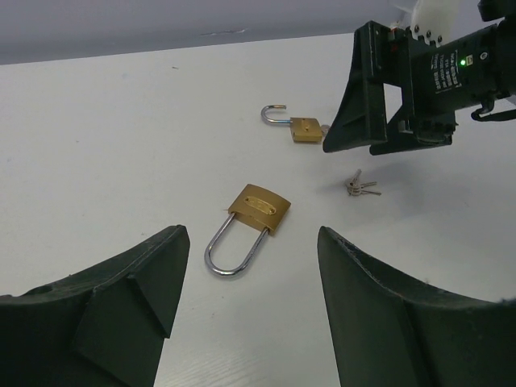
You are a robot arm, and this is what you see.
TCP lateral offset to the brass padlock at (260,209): 2 mm right.
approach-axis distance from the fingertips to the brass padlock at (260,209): 125 mm.
